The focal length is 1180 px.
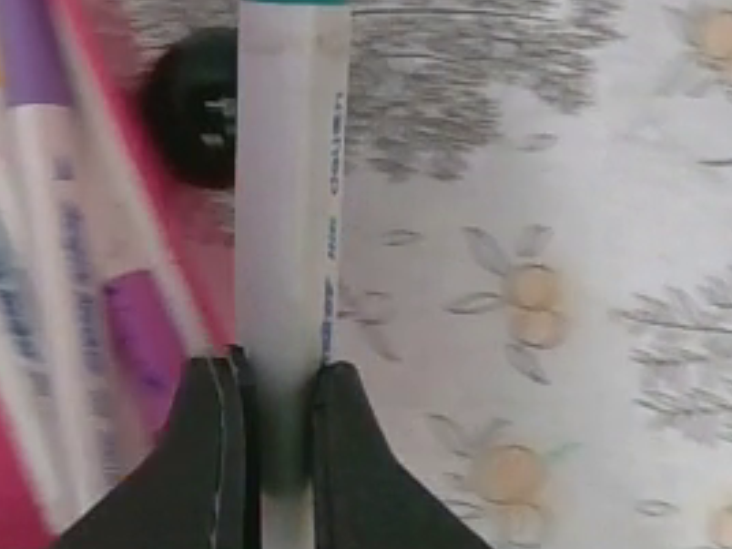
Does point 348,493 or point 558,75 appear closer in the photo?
point 348,493

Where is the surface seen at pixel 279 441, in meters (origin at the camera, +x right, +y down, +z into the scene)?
(-0.008, 0.016, 0.111)

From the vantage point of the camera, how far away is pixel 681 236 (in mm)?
229

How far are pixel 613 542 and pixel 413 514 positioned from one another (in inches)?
5.74

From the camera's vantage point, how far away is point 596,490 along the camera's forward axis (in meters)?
0.230

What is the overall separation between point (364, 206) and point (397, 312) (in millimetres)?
23

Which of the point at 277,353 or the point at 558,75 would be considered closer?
the point at 277,353

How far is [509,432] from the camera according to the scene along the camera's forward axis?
9.17 inches

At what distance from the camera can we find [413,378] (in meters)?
0.236

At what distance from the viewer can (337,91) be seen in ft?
0.456

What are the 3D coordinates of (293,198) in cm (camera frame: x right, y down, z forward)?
(-0.9, -0.9, 13.8)

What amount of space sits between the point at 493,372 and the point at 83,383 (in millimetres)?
79

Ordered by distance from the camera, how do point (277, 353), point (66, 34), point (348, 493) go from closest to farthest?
1. point (348, 493)
2. point (277, 353)
3. point (66, 34)

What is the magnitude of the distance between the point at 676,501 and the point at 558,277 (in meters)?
0.048

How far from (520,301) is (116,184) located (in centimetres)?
8.3

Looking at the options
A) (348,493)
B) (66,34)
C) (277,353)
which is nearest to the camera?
(348,493)

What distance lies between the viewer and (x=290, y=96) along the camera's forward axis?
13.6 cm

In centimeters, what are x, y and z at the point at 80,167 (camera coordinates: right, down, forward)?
(-5.6, -2.1, 22.5)

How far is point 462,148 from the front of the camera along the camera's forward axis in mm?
236

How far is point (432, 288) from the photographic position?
23.6 centimetres

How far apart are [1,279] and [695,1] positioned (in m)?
0.147

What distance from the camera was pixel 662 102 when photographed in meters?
0.230
